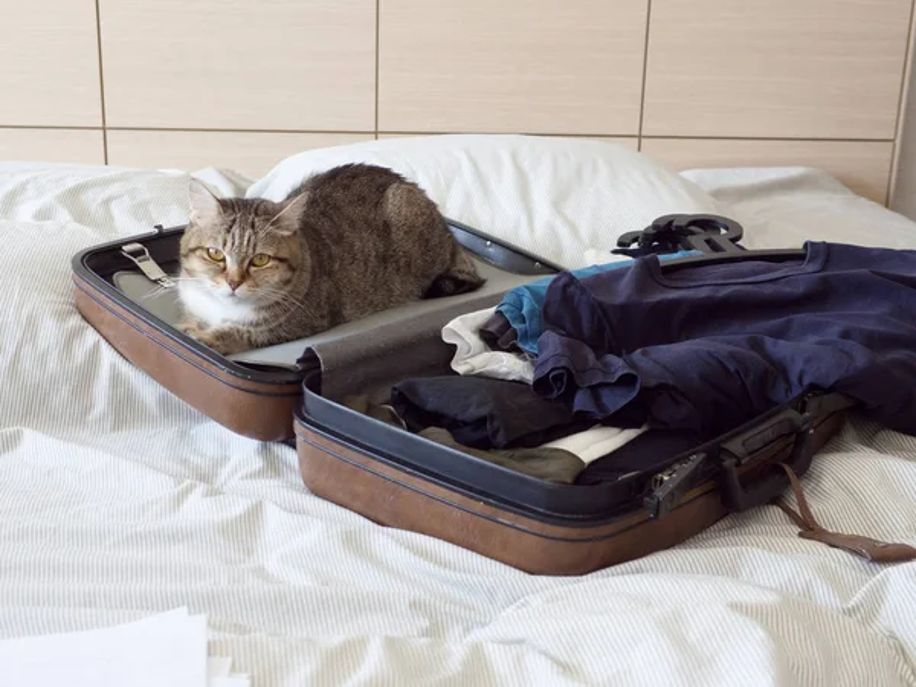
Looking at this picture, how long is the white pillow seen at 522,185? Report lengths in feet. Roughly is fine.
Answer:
2
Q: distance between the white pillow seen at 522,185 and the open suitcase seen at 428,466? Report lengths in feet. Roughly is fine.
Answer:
3
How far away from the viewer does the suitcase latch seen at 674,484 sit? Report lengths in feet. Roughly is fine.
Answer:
5
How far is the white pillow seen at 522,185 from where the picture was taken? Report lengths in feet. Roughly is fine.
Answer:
8
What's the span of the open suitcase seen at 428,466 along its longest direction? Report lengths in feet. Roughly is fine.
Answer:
3
